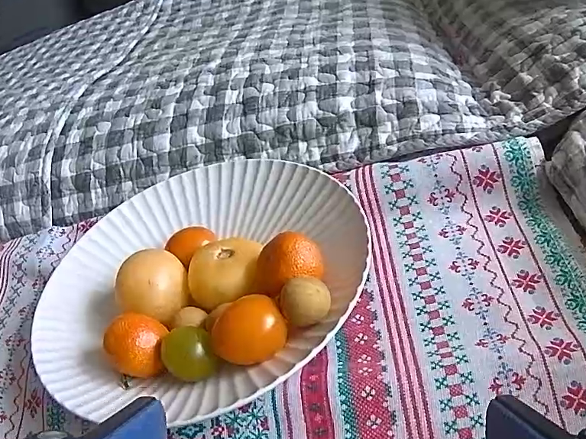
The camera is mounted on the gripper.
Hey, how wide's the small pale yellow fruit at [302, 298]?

Roughly 25 mm

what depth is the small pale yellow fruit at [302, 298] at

Roughly 272 mm

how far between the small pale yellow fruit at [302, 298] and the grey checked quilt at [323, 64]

Roughly 254 mm

